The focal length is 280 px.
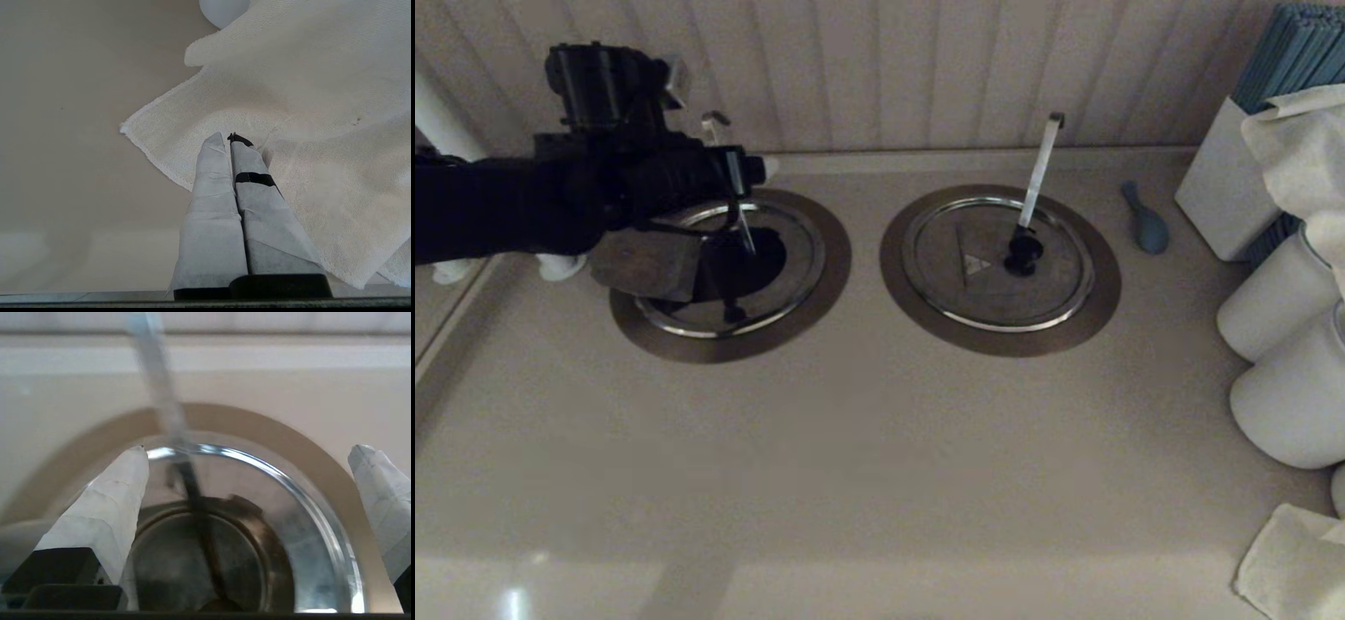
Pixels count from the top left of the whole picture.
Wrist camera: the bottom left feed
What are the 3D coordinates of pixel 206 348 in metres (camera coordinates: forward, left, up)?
(0.248, -0.001, 0.104)

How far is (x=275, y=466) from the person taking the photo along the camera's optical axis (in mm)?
234

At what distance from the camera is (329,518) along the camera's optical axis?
220mm

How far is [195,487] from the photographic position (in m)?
0.227

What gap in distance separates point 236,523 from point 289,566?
0.174ft

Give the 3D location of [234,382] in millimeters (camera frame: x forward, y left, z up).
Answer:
(266, -29, 80)

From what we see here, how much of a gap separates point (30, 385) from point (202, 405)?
0.152 m

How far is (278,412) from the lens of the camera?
257mm

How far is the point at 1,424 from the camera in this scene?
9.51 inches

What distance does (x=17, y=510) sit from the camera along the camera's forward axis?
0.711 feet

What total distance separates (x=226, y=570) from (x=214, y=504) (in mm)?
52

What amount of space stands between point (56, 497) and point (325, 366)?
0.271m

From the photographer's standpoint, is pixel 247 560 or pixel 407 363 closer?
pixel 247 560

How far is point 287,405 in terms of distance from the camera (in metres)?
0.260

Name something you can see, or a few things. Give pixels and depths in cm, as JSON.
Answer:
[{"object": "stainless lid", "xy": [302, 526], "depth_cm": 22.0}, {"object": "pale counter", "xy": [36, 411], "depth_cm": 24.7}, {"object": "dark countertop well", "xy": [207, 560], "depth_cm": 21.3}, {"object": "thin handle", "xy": [165, 406], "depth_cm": 25.1}]

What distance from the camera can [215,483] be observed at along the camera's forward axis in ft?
0.753

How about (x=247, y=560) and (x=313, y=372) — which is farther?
(x=313, y=372)
